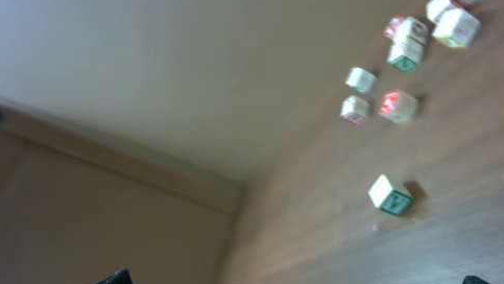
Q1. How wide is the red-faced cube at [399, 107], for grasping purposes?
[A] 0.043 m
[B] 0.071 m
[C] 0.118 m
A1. A

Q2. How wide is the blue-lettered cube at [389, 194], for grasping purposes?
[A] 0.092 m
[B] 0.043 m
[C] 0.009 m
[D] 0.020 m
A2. B

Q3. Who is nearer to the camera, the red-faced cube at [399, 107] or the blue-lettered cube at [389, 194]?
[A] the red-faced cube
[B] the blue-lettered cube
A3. B

